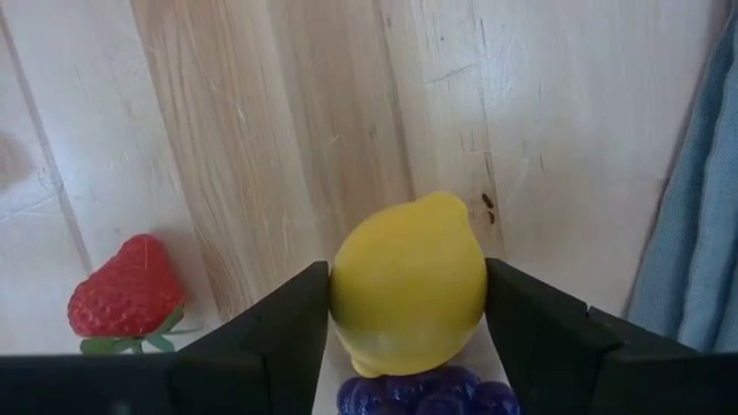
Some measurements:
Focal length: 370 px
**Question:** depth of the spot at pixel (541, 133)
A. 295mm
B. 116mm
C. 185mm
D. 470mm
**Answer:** B

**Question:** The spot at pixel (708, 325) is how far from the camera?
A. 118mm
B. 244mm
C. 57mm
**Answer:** A

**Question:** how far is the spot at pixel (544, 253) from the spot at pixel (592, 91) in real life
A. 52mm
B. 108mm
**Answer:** A

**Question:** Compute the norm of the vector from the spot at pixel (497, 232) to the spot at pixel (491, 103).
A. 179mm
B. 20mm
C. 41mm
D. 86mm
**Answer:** C

